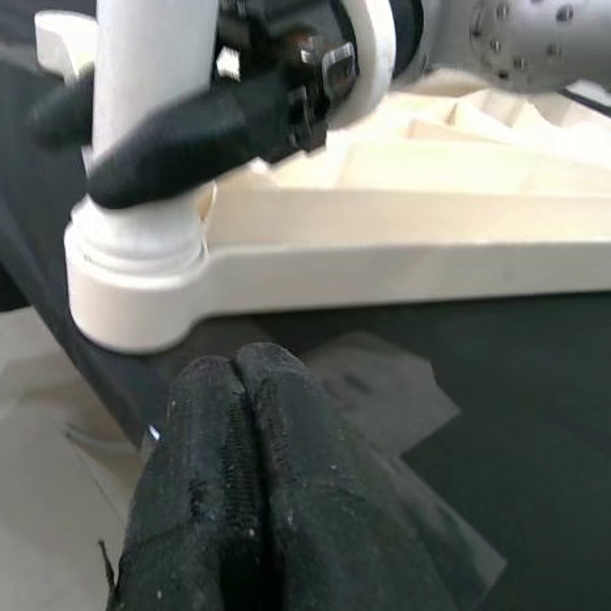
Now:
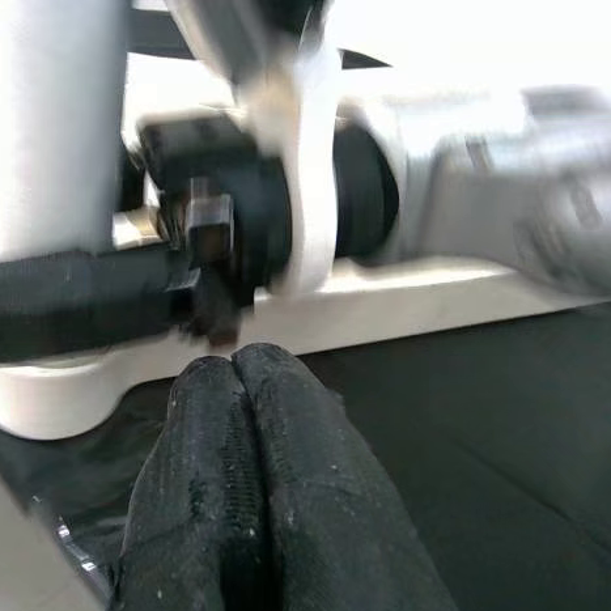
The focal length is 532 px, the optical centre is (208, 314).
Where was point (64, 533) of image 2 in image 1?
hidden
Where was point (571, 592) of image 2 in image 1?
out of view
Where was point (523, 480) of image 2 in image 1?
out of view
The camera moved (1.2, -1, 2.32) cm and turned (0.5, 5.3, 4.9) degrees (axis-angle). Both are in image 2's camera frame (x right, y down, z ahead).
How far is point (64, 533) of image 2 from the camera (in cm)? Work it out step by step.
Match in image 1: hidden, so can't triangulate
Depth ≈ 18.4 cm
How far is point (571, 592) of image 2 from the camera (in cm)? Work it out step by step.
Match in image 1: out of view, so can't triangulate
Depth ≈ 19.5 cm
